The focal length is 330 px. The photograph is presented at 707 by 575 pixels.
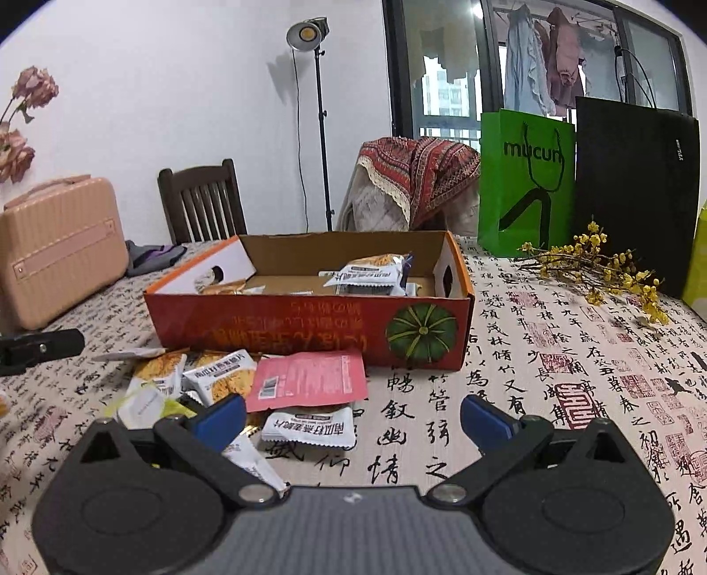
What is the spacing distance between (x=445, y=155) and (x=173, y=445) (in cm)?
120.0

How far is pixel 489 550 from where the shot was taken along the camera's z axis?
0.131 feet

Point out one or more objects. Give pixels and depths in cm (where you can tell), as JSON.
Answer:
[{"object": "open red cardboard box", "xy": [309, 327], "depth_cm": 28.1}, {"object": "tablecloth", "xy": [530, 375], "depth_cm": 26.1}, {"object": "pink packet", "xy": [309, 381], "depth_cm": 24.2}, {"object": "pink case", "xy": [56, 248]}, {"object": "white packet", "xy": [309, 427], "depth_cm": 21.2}, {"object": "yellow flower sprig", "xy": [597, 265], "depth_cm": 39.3}]

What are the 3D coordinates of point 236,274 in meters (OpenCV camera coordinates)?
(-0.178, -0.067, 0.473)

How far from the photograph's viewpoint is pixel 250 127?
52.00 inches

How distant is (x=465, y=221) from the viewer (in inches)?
46.41

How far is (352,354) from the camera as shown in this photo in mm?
276

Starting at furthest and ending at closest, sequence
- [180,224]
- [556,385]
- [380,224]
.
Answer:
1. [380,224]
2. [180,224]
3. [556,385]

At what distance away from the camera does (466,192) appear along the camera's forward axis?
1.093 metres

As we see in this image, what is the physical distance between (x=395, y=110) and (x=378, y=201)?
1025 mm

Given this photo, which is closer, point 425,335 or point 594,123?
point 425,335

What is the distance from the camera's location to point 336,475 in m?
0.192

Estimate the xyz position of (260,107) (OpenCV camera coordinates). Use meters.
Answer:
(-0.477, -1.075, 1.366)

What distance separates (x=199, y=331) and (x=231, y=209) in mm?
1068

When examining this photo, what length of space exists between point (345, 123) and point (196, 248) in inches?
51.64

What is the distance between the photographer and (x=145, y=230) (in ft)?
2.693

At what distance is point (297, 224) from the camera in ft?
6.516

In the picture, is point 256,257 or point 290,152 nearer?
point 256,257
